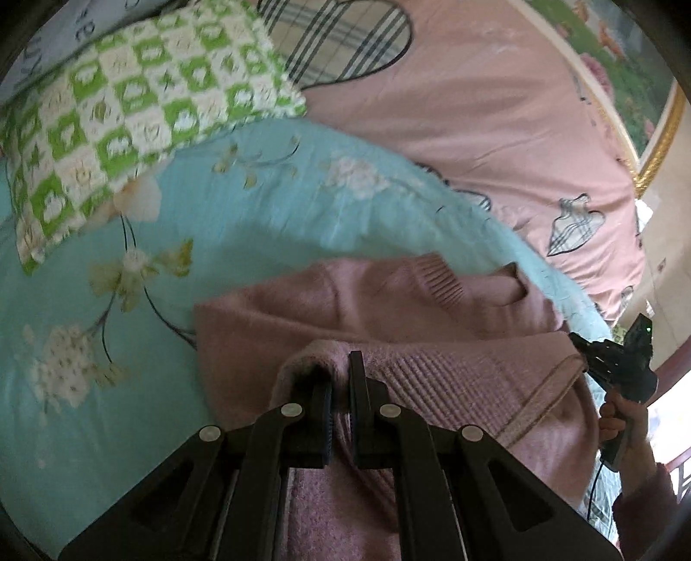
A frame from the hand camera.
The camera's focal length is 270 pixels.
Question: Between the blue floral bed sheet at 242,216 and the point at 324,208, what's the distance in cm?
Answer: 8.1

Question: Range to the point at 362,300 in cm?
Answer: 18.9

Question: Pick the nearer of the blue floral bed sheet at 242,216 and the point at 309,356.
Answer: point at 309,356

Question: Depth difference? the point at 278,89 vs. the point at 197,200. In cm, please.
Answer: 7.1

